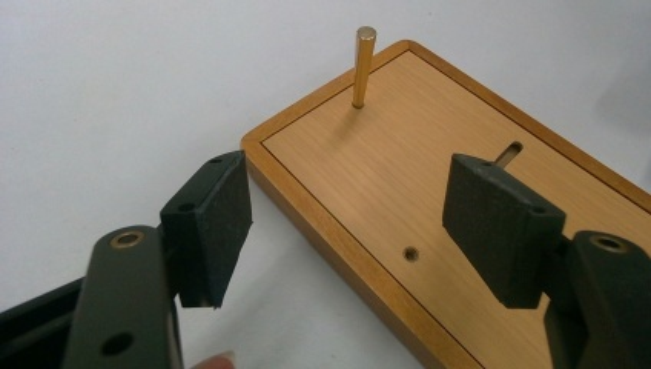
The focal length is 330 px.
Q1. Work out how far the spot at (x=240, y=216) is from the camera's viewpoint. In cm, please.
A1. Around 9.6 cm.

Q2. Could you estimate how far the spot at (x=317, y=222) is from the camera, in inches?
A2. Around 5.1 in.

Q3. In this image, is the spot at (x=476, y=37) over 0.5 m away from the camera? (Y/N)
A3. N.

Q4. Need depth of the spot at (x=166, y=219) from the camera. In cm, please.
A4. Around 7.1 cm.

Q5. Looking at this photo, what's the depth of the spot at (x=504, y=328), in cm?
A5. Around 11.2 cm.

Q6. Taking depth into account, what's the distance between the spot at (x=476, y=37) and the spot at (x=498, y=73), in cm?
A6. Around 3.5 cm.

